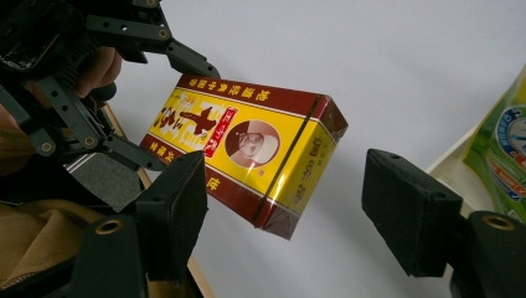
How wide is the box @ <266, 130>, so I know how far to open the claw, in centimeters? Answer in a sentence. Width-wise, the box @ <266, 130> comes in at 6cm.
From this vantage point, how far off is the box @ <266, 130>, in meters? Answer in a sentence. The box @ <266, 130> has a depth from the camera of 0.12m.
